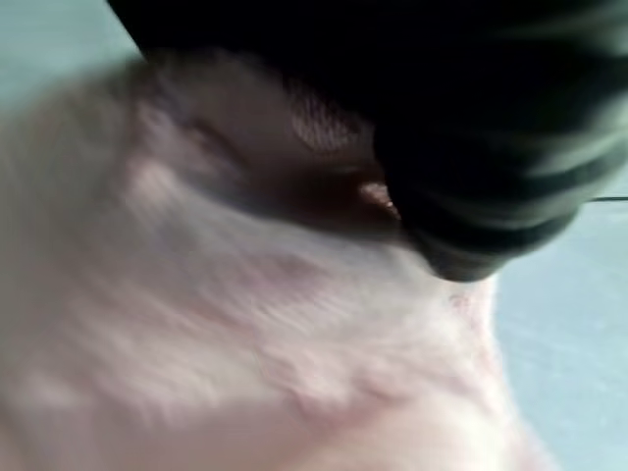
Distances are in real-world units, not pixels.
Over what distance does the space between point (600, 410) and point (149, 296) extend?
38.2 cm

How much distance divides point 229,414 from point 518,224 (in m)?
0.10

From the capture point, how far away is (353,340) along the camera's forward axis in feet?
0.33

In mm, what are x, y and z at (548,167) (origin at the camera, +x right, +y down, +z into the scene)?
(48, -18, 65)

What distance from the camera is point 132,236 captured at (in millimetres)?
100

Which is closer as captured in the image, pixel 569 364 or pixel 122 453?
pixel 122 453

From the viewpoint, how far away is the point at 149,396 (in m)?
0.09

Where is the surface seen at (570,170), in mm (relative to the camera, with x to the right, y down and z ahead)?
(54, -18, 66)

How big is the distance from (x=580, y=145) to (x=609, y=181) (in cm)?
2.0

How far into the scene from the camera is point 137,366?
88 millimetres

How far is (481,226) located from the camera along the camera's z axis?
0.08 m

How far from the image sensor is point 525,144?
0.201 feet

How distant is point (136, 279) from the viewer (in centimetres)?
9.6

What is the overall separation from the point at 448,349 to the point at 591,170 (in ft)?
0.23

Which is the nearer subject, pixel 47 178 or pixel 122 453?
pixel 122 453

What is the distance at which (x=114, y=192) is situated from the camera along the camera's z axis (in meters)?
0.10

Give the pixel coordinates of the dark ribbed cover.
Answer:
(491, 147)

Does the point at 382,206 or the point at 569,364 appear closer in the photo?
the point at 382,206
